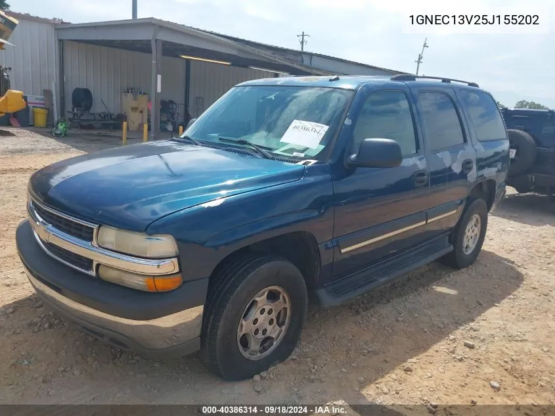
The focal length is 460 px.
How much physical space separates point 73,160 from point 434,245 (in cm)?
337

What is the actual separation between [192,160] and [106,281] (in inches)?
41.1

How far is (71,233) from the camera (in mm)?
2592

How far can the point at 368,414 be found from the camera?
2727 mm

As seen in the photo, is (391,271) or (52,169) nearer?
(52,169)

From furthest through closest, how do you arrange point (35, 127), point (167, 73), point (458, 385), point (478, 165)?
point (167, 73)
point (35, 127)
point (478, 165)
point (458, 385)

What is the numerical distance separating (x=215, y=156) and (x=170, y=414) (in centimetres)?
168

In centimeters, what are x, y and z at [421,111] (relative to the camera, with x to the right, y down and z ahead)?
(132, -88, 417)

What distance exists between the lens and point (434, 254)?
4.43 m

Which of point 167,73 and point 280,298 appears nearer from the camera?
point 280,298

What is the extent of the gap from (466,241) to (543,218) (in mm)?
4064

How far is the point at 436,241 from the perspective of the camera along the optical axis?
460 centimetres

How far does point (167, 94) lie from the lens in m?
23.4

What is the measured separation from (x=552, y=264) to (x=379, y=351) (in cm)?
352

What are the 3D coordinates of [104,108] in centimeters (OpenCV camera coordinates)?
(-793, -455, 2092)

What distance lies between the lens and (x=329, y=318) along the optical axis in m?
3.82

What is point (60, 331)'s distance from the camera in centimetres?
327

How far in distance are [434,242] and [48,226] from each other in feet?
11.4

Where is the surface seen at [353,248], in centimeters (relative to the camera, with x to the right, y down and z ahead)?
(56, 30, 340)

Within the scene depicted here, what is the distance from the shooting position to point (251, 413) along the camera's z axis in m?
2.64

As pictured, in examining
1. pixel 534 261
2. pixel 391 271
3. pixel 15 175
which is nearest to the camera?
pixel 391 271

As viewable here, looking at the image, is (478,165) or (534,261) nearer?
(478,165)

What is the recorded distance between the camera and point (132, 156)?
3.30 meters
